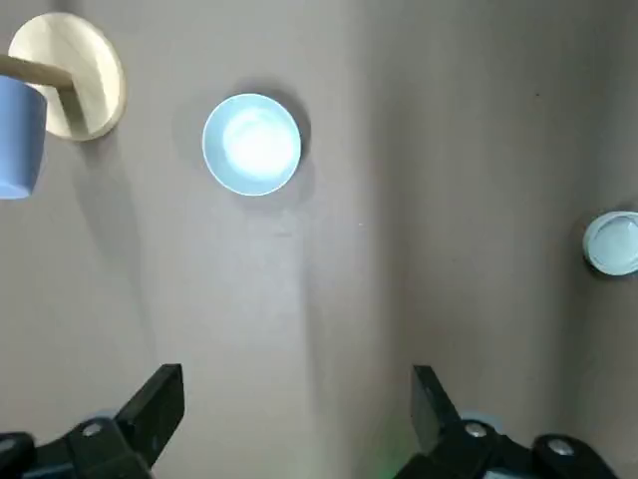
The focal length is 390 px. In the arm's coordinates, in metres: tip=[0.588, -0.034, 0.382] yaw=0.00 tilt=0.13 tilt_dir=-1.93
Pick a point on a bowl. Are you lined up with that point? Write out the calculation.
Bowl: pixel (251, 139)
Going straight down, the gripper lands at: (332, 211)
Gap right in the image ≈ -0.104 m
Gap up in the image ≈ 0.097 m
Image right, in the arm's axes = (cos(yaw), sin(yaw)) = (cos(0.00), sin(0.00)) = (1.000, 0.000)
Image up, in the arm's axes = (-sin(yaw), cos(yaw)) = (0.000, 1.000)
Move = gap right × image right + gap up × image up = -0.104 × (1.000, 0.000) + 0.097 × (0.000, 1.000) = (-0.104, 0.097) m
New position = tip + move = (0.588, -0.034) + (-0.104, 0.097) = (0.484, 0.063) m
Length of the move = √((-0.104)² + 0.097²) = 0.142 m
Lined up (within 0.02 m)? 0.142 ≥ 0.02, so no
